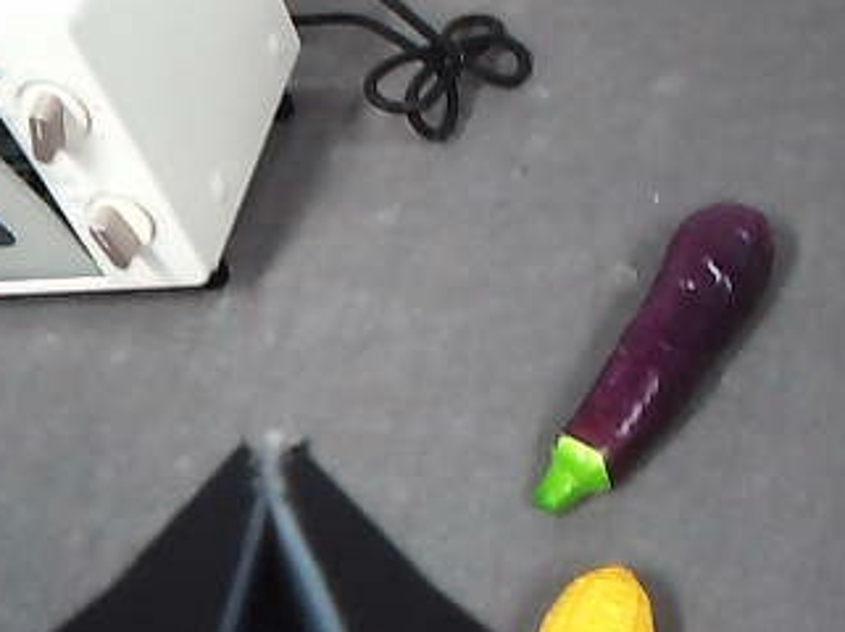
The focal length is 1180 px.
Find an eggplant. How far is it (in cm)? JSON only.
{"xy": [717, 264], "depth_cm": 50.8}
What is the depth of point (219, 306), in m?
0.656
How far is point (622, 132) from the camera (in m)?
0.642
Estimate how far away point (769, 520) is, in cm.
46.4
